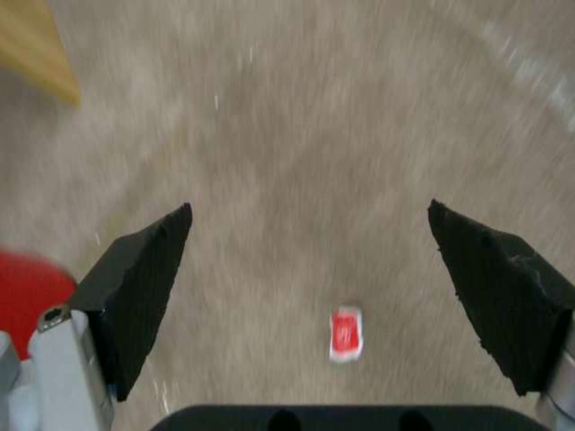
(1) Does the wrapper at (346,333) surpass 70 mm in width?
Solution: No.
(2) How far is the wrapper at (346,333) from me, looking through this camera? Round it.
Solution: Approximately 37 cm.
